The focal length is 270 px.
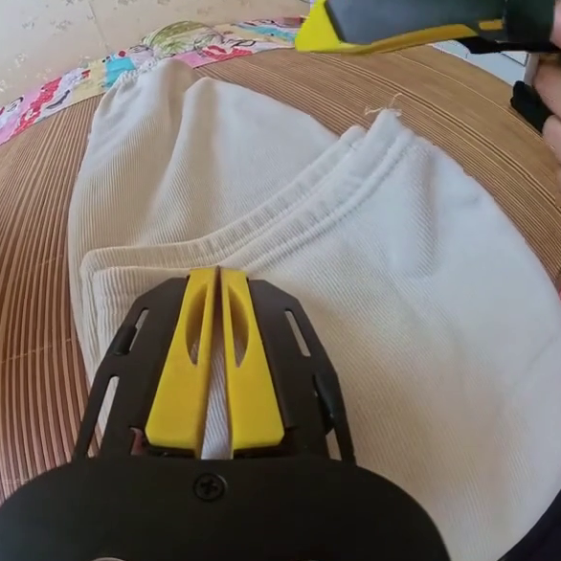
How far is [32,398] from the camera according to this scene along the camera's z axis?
12.8cm

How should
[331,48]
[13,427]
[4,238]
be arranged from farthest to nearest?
[331,48], [4,238], [13,427]

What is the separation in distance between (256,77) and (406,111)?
31.2 cm

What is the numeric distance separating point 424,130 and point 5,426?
1.931 feet

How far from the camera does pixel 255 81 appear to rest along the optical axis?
457 mm

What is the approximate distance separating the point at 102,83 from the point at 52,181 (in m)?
0.606

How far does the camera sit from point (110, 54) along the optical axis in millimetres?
888

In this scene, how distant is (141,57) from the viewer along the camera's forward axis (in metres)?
0.782

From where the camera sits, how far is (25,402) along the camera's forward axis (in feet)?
0.410

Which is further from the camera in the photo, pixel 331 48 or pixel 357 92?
pixel 331 48

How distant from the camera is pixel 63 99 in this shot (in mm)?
551

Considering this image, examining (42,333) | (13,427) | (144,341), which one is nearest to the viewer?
(144,341)

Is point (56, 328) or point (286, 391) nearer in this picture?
point (286, 391)

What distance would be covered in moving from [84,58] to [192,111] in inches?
54.68

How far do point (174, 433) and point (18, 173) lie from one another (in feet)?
1.817

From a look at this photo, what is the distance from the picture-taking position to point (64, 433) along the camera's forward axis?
0.121m

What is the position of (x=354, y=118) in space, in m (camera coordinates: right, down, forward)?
(0.119, -0.234, 0.356)

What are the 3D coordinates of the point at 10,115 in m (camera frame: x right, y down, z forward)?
(-1.059, -0.702, 0.594)

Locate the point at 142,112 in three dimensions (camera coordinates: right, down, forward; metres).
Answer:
(-0.153, -0.201, 0.252)

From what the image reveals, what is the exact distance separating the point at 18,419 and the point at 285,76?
2.204 ft

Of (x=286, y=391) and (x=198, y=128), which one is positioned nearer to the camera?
(x=286, y=391)

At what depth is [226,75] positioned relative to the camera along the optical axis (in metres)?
0.495

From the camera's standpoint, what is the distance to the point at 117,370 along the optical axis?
68 millimetres
